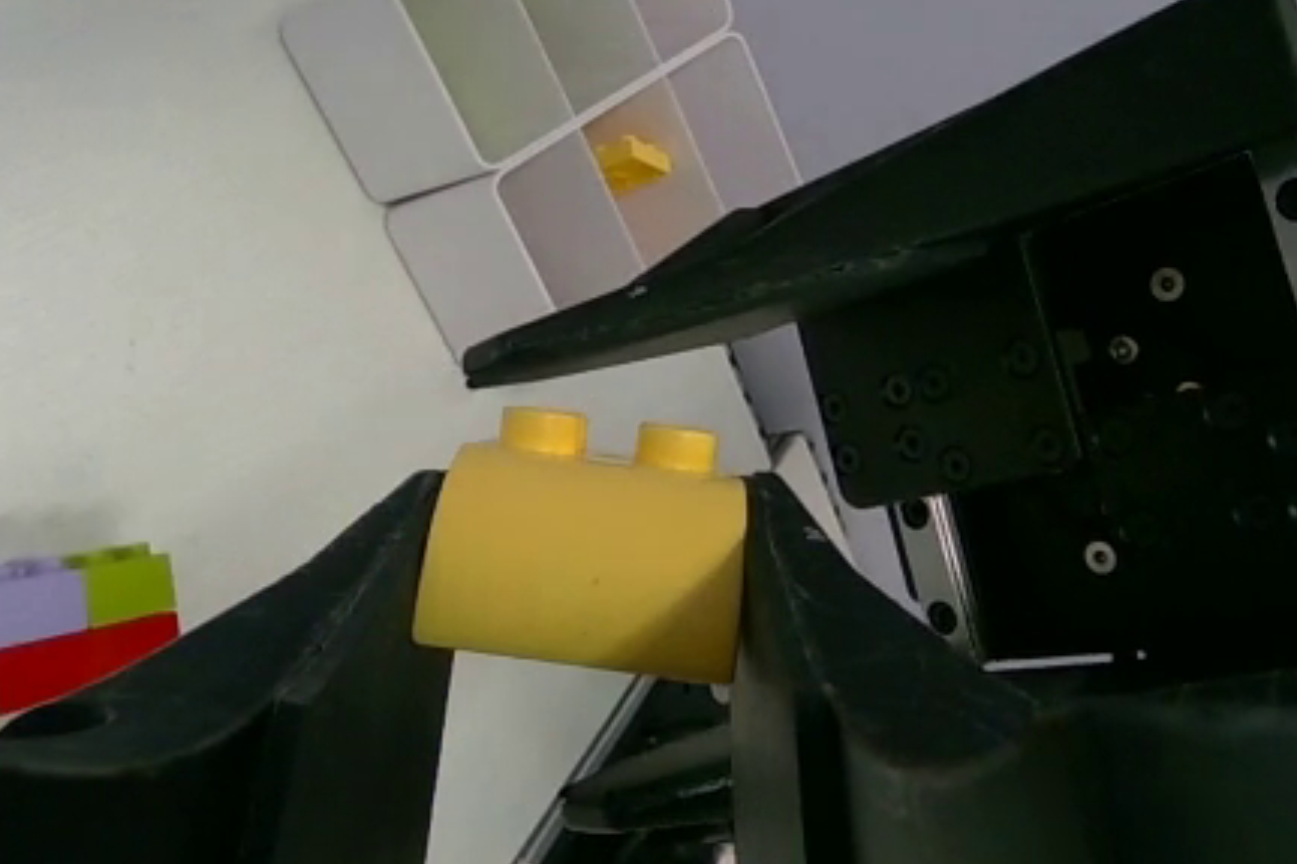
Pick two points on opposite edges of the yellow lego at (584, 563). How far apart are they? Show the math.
Real size ≈ 2.2 cm
Endpoints: (571, 663), (600, 457)
Apparent size = √((600 − 571)² + (663 − 457)²) = 208 px
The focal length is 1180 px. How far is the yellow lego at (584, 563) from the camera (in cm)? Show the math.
Distance from the camera = focal length × real size / apparent size = 1180 × 2.2 / 208 = 12.5 cm
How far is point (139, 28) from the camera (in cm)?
45.1
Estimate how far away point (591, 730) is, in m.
0.607
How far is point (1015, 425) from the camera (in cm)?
19.2
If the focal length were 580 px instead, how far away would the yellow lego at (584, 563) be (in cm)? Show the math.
Distance from the camera = focal length × real size / apparent size = 580 × 2.2 / 208 = 6.1 cm
